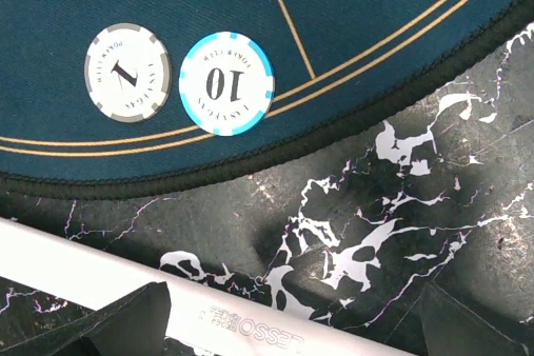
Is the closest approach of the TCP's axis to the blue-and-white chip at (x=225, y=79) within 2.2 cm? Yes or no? no
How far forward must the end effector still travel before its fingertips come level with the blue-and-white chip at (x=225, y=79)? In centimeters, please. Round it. 8 cm
